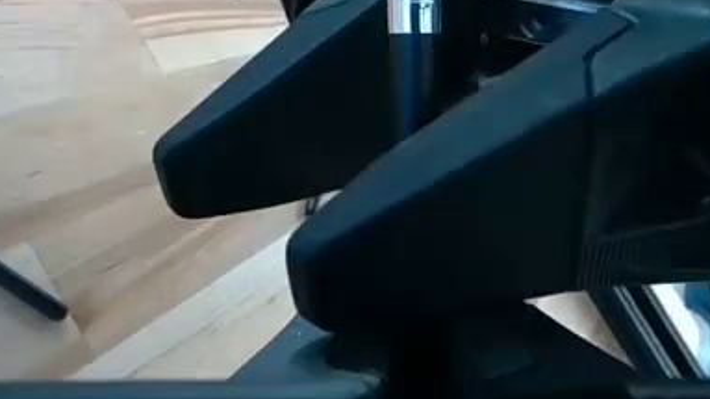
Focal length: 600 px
From the camera's point of view, how much farther is pixel [134, 58] than pixel [386, 119]? Answer in mm.
=> 145 mm, approximately.
In the actual world, pixel [39, 290] is how far from pixel [518, 223]? Answer in mm.
=> 165 mm or so.
I'm trying to tell which is farther from the camera, pixel [436, 221] or pixel [13, 283].
=> Pixel [13, 283] lies farther out.
How far from pixel [386, 119] is pixel [436, 221]? Answer in mm.
=> I get 43 mm.
